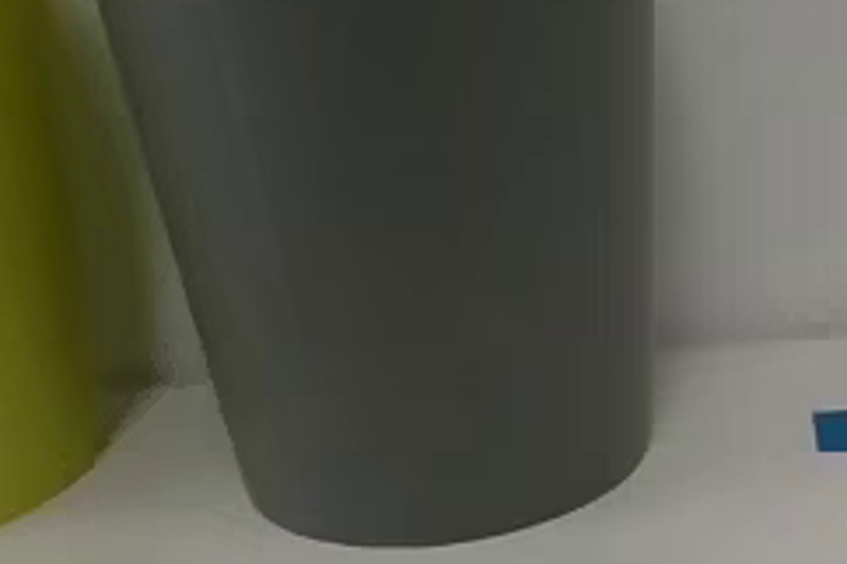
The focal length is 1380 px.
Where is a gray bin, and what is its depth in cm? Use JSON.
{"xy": [400, 155], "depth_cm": 41.0}
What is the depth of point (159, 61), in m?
0.418
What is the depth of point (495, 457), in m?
0.456
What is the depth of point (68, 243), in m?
0.542
